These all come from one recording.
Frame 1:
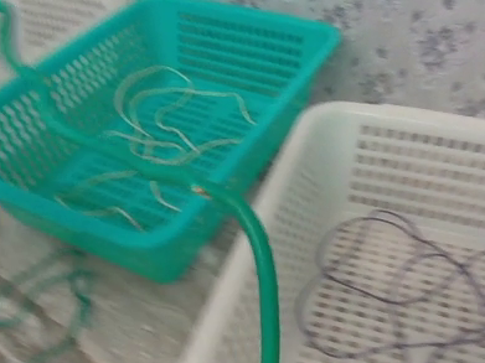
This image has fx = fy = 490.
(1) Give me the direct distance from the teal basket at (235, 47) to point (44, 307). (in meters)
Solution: 0.365
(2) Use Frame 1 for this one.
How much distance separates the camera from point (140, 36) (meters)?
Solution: 0.613
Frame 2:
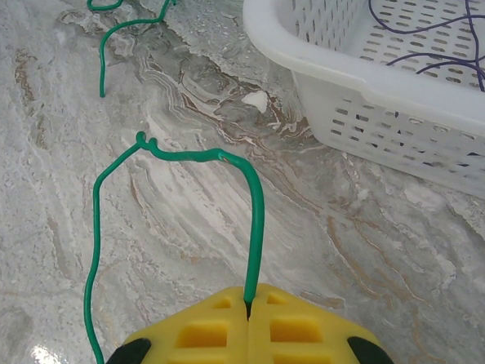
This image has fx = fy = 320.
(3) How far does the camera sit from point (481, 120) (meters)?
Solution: 0.100
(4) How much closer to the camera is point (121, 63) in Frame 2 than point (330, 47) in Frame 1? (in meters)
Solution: 0.227
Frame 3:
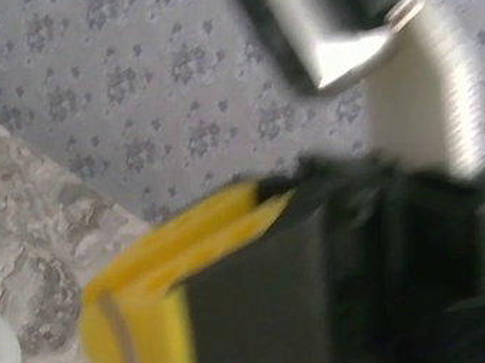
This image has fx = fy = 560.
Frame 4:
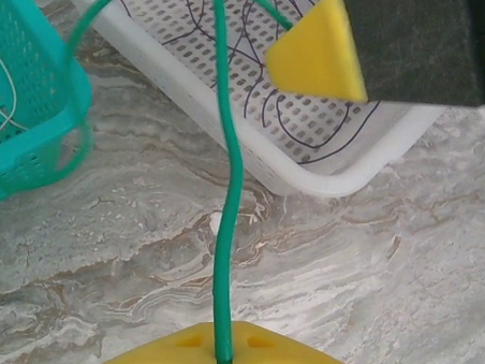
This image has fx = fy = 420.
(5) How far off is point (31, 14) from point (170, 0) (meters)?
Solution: 0.188
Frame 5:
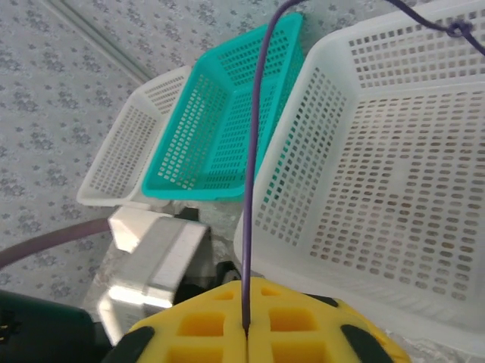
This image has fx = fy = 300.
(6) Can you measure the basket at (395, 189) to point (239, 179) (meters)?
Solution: 0.266
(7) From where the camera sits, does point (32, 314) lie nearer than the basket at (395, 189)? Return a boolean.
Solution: True
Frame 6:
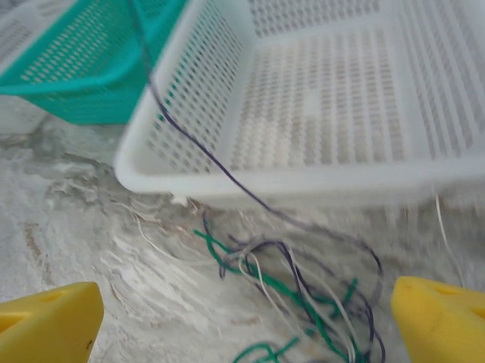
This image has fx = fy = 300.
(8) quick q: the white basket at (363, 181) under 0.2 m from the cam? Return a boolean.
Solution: True
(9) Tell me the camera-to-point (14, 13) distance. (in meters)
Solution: 0.650
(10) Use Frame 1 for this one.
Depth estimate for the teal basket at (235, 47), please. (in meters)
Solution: 0.599
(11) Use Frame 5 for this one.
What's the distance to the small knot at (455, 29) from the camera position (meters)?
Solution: 0.336
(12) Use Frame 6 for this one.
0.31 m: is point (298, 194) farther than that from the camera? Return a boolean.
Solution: False
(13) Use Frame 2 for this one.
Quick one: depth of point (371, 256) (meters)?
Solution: 0.185
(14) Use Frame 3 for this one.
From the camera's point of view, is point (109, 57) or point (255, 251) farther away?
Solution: point (109, 57)
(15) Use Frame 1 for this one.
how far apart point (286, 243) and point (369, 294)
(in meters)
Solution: 0.087
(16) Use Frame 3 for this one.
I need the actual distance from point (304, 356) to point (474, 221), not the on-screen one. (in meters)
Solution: 0.047
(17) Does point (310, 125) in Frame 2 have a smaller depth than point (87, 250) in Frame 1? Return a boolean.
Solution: True
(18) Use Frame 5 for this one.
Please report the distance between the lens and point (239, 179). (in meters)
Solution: 0.544
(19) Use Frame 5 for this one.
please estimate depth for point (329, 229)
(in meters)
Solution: 0.393
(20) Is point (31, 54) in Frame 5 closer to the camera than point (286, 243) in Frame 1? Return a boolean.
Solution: False
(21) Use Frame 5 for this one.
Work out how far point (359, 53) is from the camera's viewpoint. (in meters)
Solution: 0.388
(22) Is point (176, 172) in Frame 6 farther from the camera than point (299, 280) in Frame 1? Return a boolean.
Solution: False
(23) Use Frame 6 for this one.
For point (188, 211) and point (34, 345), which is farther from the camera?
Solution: point (188, 211)
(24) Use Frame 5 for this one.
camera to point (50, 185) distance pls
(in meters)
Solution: 0.672
